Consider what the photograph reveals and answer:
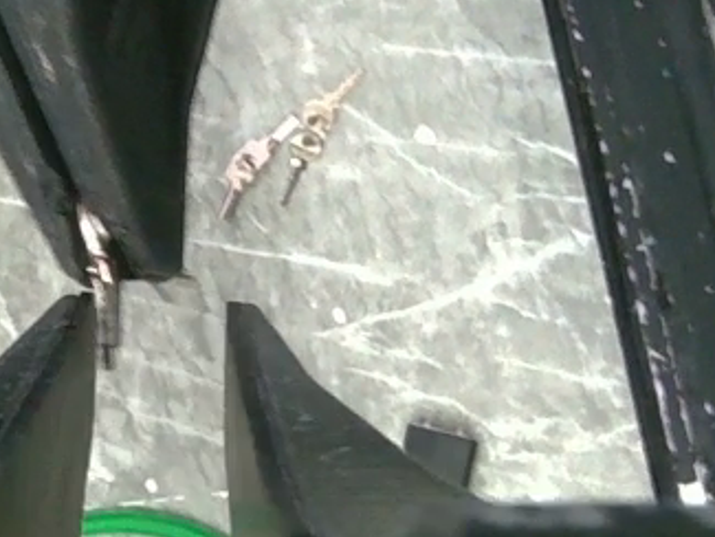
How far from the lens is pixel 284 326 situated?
523 millimetres

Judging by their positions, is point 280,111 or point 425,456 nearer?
point 425,456

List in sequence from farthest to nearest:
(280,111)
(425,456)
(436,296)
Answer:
(280,111)
(436,296)
(425,456)

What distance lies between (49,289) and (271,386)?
0.498 meters

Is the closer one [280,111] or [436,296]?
[436,296]

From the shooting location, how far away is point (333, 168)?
0.530 m

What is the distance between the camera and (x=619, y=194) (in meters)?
0.486

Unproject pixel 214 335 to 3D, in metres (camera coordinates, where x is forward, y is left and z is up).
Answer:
(0.533, 0.081, -0.037)

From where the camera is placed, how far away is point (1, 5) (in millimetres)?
124

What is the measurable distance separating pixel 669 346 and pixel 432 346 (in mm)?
110

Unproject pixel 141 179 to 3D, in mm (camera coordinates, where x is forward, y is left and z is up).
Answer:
(143, 33, 14)

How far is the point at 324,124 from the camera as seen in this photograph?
0.536 meters

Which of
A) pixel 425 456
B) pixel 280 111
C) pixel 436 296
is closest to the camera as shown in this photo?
pixel 425 456

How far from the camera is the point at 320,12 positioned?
549 mm

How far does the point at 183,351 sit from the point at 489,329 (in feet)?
0.555

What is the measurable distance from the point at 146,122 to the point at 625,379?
37.0 centimetres

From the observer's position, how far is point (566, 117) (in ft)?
1.643

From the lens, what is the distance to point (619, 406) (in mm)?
472

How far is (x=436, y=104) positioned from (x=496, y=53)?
0.040m

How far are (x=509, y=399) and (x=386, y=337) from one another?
0.223 feet

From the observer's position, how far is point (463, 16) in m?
0.524

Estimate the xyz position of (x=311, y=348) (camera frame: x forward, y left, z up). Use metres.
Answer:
(0.517, 0.026, -0.043)
